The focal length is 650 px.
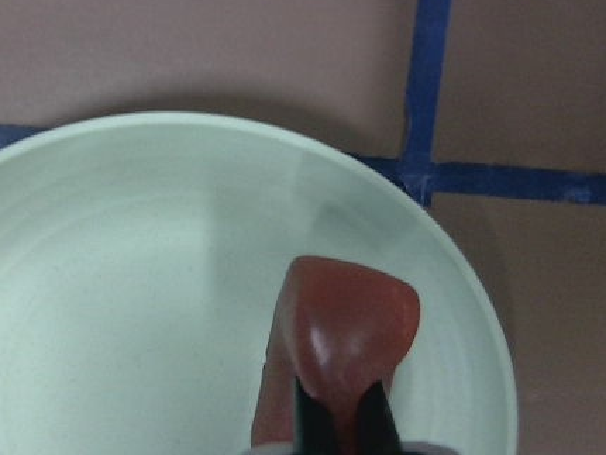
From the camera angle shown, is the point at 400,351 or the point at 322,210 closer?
the point at 400,351

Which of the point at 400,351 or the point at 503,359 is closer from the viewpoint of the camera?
the point at 400,351

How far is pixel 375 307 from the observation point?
0.15 m

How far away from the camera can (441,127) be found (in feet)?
0.65

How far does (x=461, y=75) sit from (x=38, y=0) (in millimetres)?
124

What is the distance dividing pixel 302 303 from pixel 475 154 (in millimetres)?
82

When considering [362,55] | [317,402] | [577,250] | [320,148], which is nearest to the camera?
[317,402]

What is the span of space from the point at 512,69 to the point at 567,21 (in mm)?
21

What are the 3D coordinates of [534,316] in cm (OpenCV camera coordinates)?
(7.6, 2.9, 21.8)

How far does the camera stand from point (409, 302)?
0.16 meters

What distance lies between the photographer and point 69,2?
0.590 feet

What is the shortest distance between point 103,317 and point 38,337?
0.02 m

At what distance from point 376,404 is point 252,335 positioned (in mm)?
71

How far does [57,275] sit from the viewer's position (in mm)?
196

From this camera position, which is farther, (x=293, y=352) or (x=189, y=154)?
(x=189, y=154)

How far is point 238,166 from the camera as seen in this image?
18.4 cm

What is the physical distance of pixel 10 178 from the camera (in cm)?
17.0

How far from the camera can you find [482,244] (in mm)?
210

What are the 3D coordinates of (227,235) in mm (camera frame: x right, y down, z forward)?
(-23, 2, 198)

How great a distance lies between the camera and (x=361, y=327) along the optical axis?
0.15m

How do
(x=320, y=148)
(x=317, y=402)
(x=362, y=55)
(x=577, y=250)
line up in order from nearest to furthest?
(x=317, y=402) < (x=320, y=148) < (x=362, y=55) < (x=577, y=250)

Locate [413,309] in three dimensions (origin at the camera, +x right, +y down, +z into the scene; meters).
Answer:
(0.026, 0.019, 0.156)

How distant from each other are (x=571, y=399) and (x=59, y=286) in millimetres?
171
